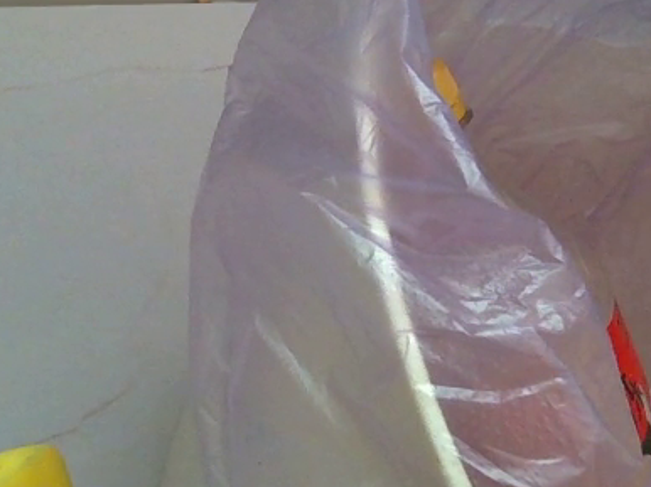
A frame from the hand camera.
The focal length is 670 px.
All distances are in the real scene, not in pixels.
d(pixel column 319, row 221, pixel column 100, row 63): 41.9 cm.
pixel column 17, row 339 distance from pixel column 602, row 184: 30.0 cm.
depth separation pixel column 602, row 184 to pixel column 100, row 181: 12.3 cm.
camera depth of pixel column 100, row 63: 45.8 cm.
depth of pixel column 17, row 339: 35.1 cm.
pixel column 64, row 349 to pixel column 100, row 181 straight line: 11.0 cm.
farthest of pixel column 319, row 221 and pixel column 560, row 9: Pixel column 560, row 9.
